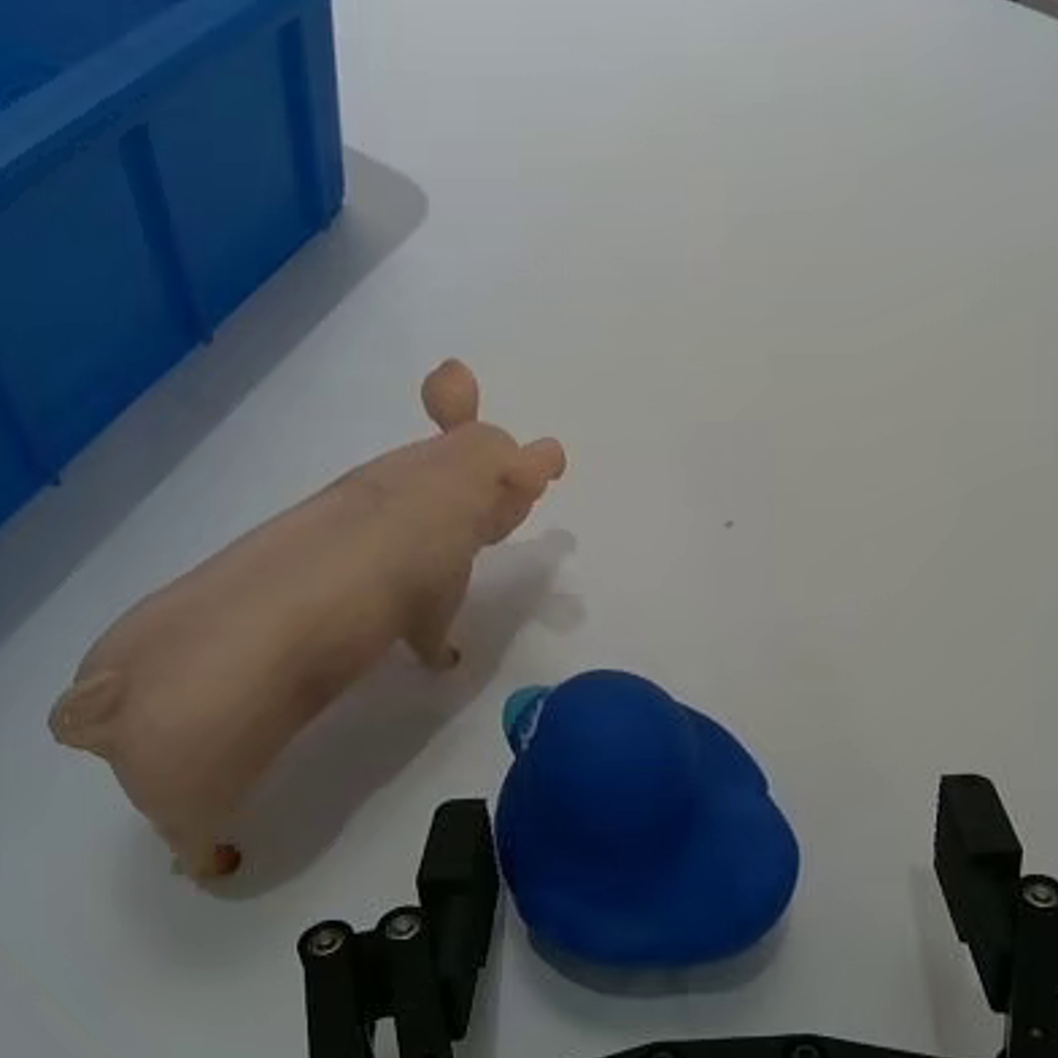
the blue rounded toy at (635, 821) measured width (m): 0.048
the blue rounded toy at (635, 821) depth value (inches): 6.2
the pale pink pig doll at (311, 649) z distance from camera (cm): 15.9
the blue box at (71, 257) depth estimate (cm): 19.2
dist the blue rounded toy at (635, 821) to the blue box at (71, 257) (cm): 14.4
